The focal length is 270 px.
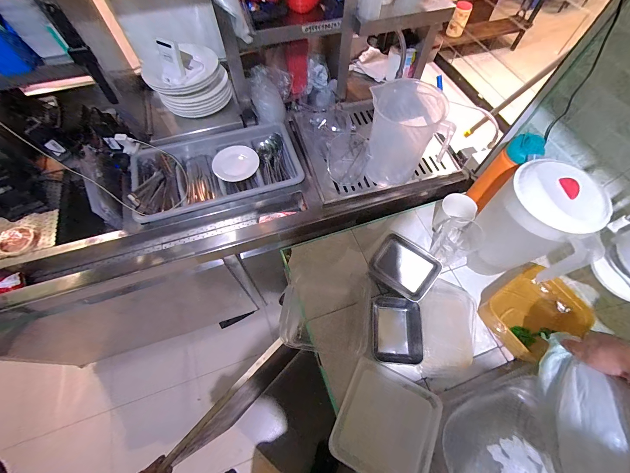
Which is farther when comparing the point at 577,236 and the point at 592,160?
the point at 592,160

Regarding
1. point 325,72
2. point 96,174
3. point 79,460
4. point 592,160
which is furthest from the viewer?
point 79,460

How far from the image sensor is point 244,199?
0.87 m

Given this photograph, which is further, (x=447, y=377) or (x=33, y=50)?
(x=33, y=50)

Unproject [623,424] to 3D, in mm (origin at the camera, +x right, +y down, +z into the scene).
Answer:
(425, 259, 375)

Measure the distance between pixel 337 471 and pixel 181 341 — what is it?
955 mm

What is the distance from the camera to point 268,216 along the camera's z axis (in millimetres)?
880

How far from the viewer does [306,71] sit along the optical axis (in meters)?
1.03

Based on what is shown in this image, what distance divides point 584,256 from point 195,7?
4.271ft

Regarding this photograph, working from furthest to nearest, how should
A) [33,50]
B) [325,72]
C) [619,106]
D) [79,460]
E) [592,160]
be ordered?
[79,460], [325,72], [33,50], [592,160], [619,106]

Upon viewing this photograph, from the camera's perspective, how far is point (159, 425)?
50.27 inches

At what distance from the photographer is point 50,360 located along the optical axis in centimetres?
129.0

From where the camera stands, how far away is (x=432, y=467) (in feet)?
1.71

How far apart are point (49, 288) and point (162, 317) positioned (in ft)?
2.22

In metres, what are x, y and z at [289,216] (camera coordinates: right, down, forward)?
(-0.080, -0.064, 0.853)

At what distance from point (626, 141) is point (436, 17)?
28.66 inches

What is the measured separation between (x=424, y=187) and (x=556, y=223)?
44.8 centimetres

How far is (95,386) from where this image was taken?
1356 mm

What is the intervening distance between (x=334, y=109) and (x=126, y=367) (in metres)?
1.55

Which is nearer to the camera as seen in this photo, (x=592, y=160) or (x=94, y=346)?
(x=592, y=160)

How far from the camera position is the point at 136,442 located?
1.26m

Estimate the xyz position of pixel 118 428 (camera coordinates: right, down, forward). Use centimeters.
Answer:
(-92.6, 90.4, 128.5)

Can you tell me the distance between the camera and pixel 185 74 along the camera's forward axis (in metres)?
0.87
